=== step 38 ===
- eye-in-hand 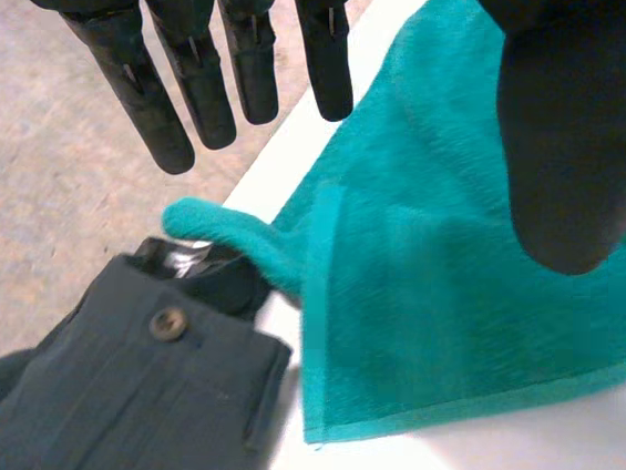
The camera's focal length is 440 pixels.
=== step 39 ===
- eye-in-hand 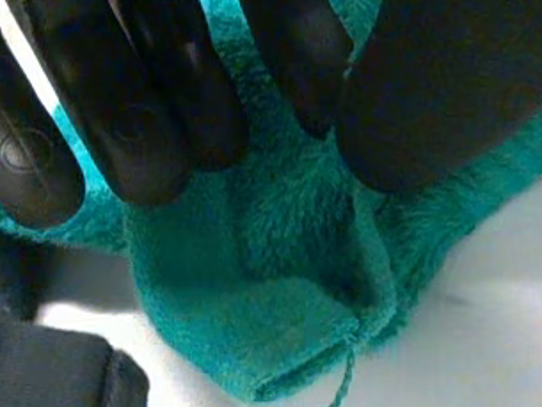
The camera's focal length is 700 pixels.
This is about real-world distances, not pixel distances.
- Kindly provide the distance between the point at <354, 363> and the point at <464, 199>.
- Around 35 mm, point to point.
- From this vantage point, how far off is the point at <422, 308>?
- Looks like 122 mm.
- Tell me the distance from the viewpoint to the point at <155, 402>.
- 151 mm, roughly.
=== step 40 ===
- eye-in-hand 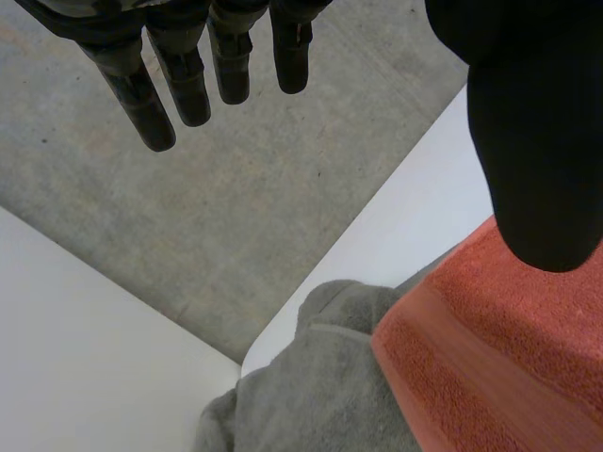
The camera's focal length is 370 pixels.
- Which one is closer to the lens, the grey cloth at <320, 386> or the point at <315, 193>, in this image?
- The grey cloth at <320, 386> is nearer the lens.
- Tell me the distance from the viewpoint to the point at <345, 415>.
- Approximately 276 mm.
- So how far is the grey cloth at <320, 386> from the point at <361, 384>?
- Just about 54 mm.
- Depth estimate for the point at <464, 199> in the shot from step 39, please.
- The point at <464, 199> in the shot from step 39 sits about 125 mm away.
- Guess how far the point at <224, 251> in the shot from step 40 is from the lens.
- About 641 mm.
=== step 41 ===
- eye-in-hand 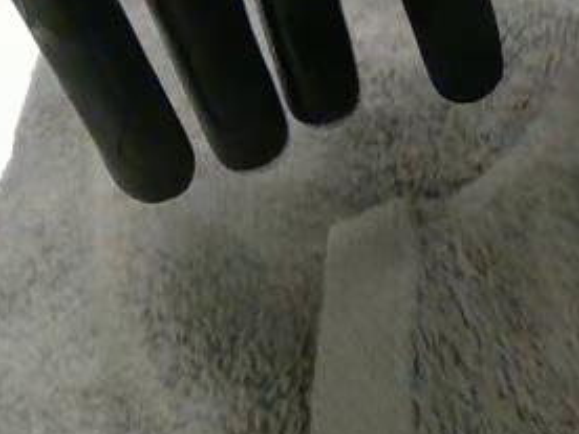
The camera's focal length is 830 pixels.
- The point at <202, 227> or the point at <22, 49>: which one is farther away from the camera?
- That's the point at <22, 49>.
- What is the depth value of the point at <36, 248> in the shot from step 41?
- That's 255 mm.
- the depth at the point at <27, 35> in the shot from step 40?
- 540 mm from the camera.
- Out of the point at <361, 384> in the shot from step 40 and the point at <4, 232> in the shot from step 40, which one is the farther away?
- the point at <4, 232> in the shot from step 40
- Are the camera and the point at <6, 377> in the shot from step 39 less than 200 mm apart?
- yes
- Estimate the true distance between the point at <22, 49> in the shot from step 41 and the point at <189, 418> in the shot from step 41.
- Estimated: 262 mm.
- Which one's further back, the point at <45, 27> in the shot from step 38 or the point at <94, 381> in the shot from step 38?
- The point at <45, 27> in the shot from step 38 is the farther one.
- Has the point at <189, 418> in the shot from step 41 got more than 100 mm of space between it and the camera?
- yes
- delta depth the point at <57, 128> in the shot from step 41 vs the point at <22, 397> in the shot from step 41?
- The point at <57, 128> in the shot from step 41 is farther by 92 mm.
